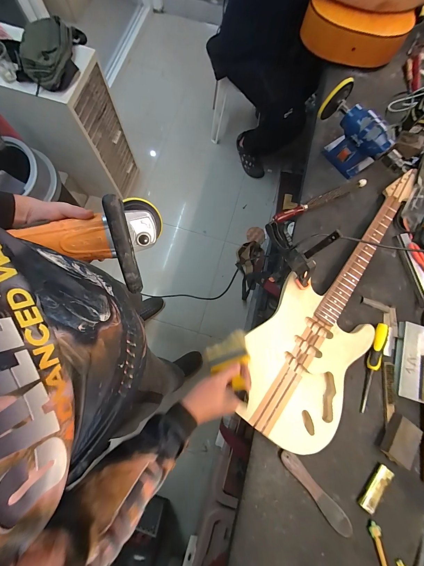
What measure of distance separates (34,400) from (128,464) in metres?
0.24

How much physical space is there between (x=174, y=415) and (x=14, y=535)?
0.30 metres

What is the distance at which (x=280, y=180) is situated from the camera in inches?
64.61

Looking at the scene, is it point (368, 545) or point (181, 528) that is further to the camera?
point (181, 528)

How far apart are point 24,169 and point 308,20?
1.29 meters

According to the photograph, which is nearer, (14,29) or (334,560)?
(334,560)

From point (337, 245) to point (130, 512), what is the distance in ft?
2.50

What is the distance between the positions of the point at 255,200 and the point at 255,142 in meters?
0.35

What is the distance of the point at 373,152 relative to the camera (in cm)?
72.8

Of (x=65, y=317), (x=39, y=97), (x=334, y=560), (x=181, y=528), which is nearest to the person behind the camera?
(x=65, y=317)

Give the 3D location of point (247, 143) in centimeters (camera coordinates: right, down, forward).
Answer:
(23.4, -91.8, 157.2)

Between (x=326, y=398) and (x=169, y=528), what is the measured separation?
113.6 centimetres

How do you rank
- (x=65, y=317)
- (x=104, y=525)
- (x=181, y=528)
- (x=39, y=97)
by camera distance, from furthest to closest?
(x=181, y=528), (x=39, y=97), (x=104, y=525), (x=65, y=317)

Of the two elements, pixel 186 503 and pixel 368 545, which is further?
pixel 186 503

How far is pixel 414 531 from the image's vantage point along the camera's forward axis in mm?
563

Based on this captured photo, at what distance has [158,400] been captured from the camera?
60.5 centimetres

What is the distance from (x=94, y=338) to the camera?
11.20 inches

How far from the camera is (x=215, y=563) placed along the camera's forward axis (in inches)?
32.48

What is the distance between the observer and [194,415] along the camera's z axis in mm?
449

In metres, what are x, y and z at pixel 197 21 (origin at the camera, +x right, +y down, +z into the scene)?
(-0.122, -2.207, 2.016)

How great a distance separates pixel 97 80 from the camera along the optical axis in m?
1.00

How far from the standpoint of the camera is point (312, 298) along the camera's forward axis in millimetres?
667

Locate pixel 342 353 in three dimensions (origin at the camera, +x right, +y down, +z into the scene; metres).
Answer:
(0.348, 0.188, 0.635)
